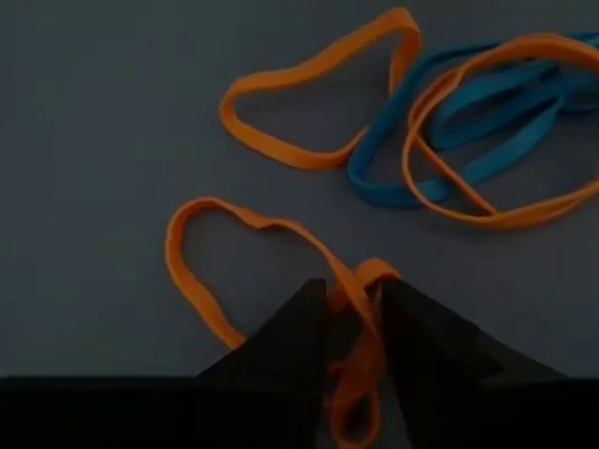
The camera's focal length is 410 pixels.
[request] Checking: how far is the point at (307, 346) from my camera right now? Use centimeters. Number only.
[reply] 6.8
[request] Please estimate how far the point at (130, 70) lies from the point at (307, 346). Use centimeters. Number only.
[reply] 12.7
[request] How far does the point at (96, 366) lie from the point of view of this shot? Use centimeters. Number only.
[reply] 11.3
